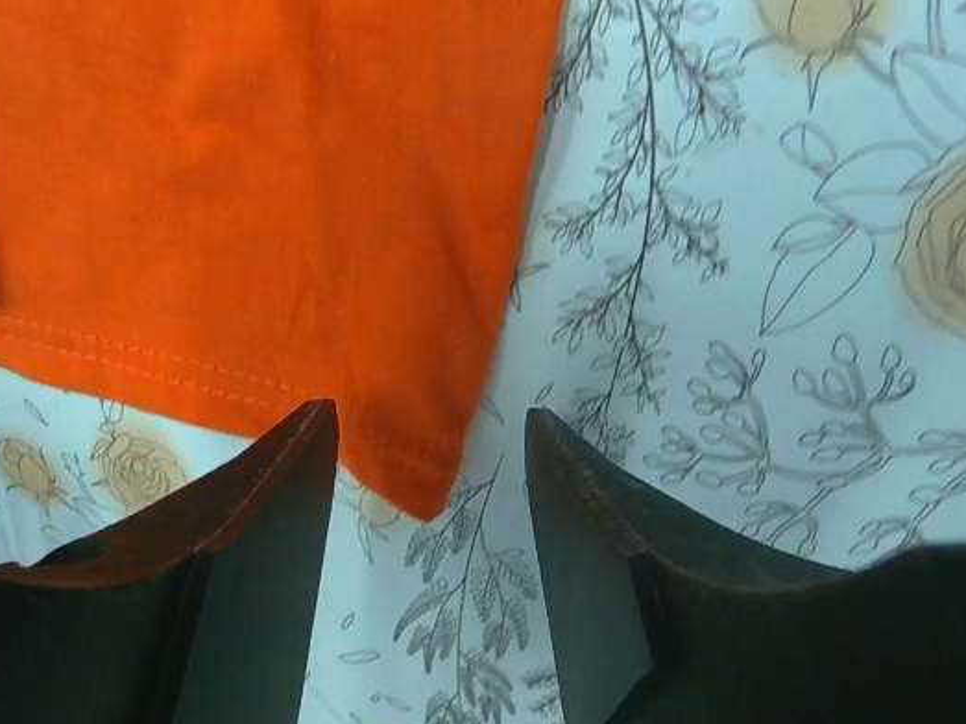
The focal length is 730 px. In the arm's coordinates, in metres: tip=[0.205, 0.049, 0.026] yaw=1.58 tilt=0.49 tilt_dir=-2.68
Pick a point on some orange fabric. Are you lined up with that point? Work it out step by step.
Orange fabric: pixel (239, 104)
Going straight down, the gripper lands at: (442, 391)
Gap right in the picture ≈ -0.041 m
Gap up in the picture ≈ 0.059 m
Picture right, in the arm's axes = (cos(yaw), sin(yaw)) = (cos(1.58), sin(1.58)) = (-0.009, 1.000)
Picture up, in the arm's axes = (-sin(yaw), cos(yaw)) = (-1.000, -0.009)
Move = gap right × picture right + gap up × picture up = -0.041 × (-0.009, 1.000) + 0.059 × (-1.000, -0.009) = (-0.059, -0.042) m
Goal = tip + move = (0.205, 0.049) + (-0.059, -0.042) = (0.146, 0.007) m
Distance to move = √((-0.059)² + (-0.042)²) = 0.072 m
Lined up (within 0.02 m)? 0.072 ≥ 0.02, so no
